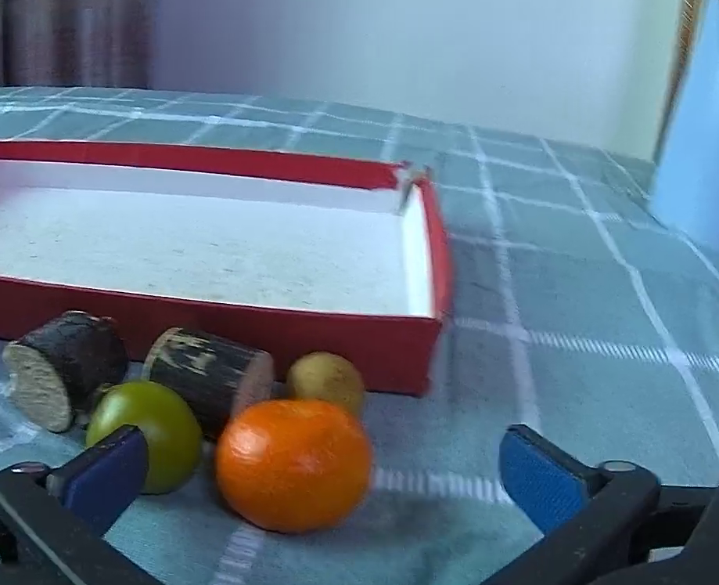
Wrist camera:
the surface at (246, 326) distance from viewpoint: 21.6 cm.
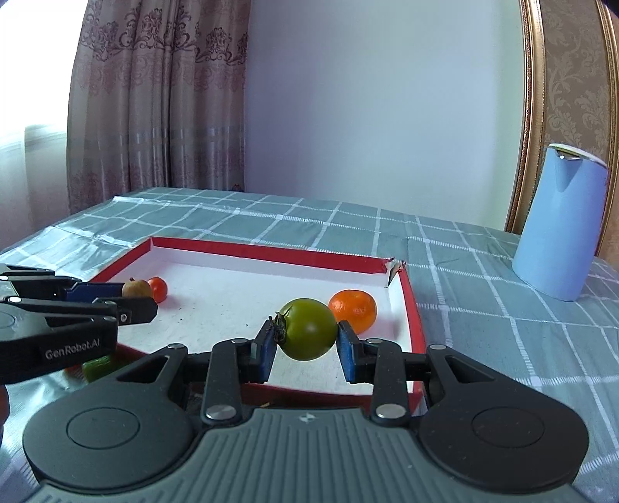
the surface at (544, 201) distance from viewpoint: 33.3 cm.
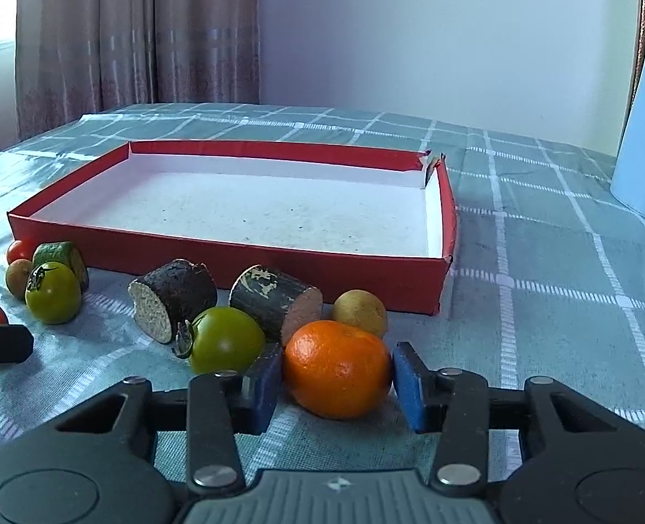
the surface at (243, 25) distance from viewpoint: 128.7 cm.
